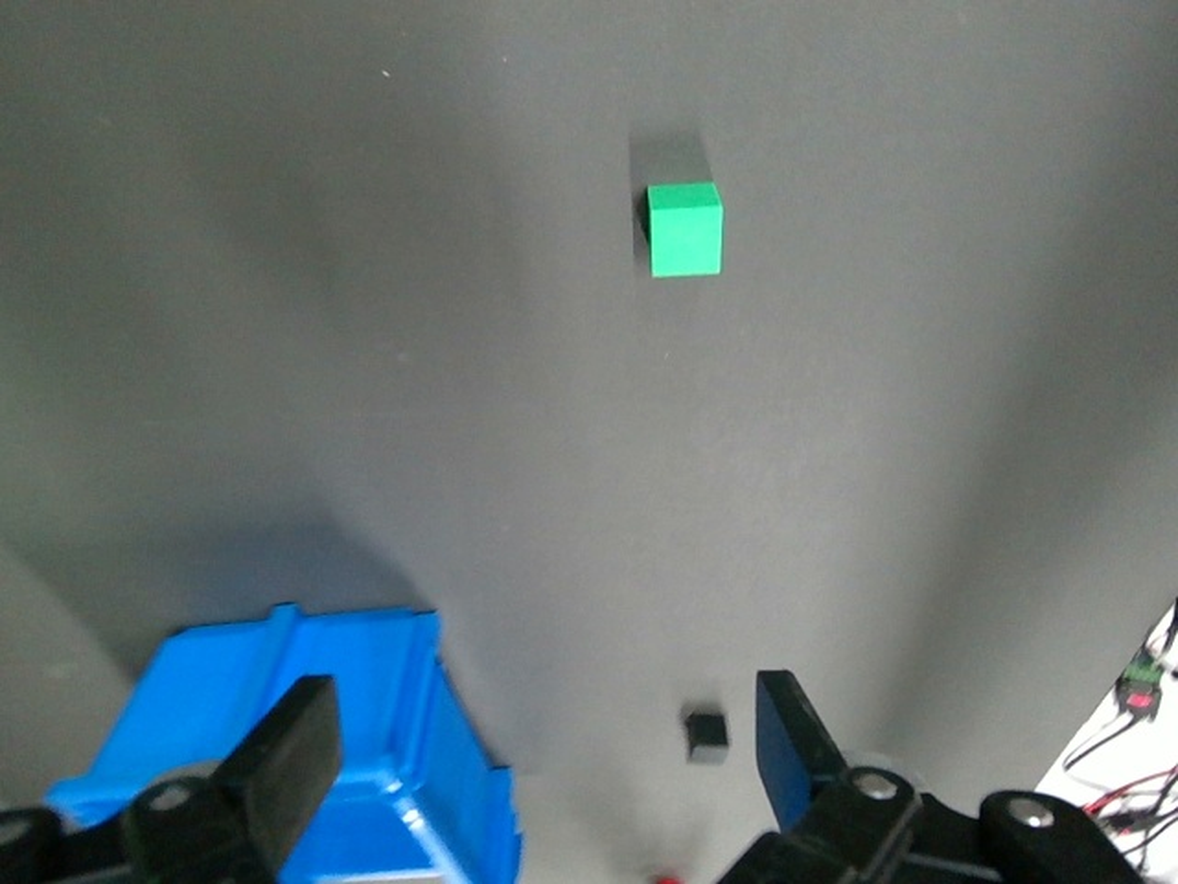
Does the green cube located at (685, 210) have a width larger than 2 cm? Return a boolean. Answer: true
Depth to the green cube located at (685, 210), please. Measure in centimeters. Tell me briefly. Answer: The green cube located at (685, 210) is at a depth of 34.9 cm.
